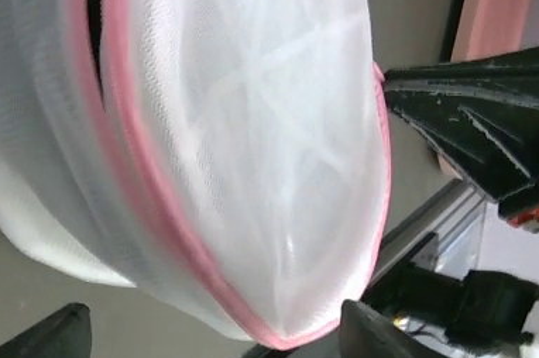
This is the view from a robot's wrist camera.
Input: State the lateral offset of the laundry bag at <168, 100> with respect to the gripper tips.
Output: 1.1 centimetres left.
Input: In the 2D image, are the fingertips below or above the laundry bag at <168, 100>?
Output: Below.
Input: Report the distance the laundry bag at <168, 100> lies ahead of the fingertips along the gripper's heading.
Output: 3.5 centimetres.
